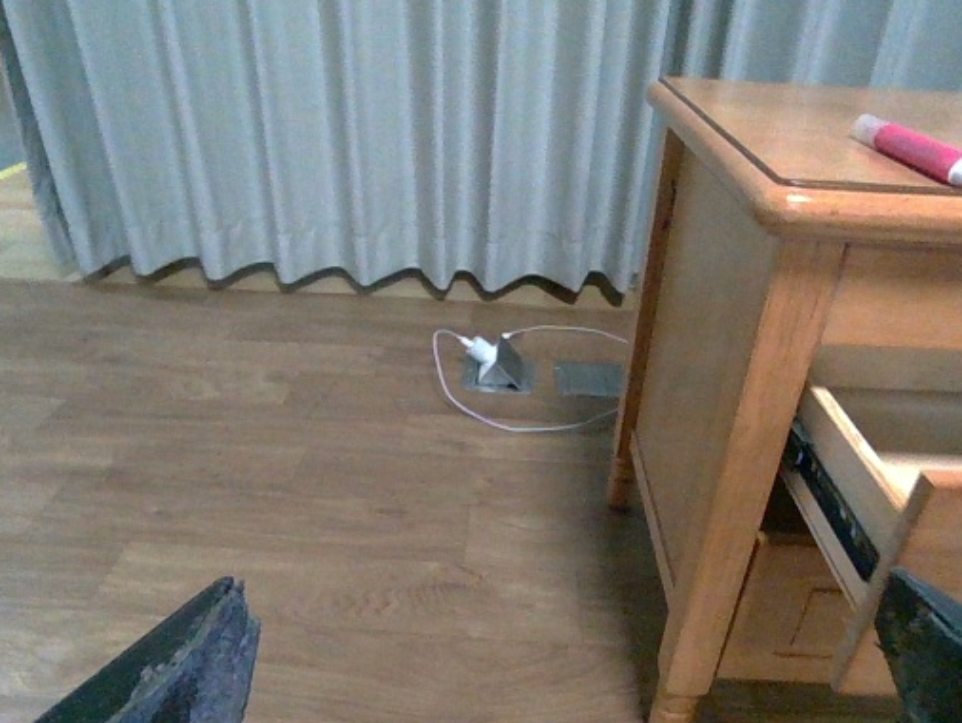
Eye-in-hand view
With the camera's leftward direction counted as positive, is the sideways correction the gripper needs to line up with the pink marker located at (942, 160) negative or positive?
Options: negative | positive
negative
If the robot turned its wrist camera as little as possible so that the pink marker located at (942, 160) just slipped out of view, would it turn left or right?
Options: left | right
left
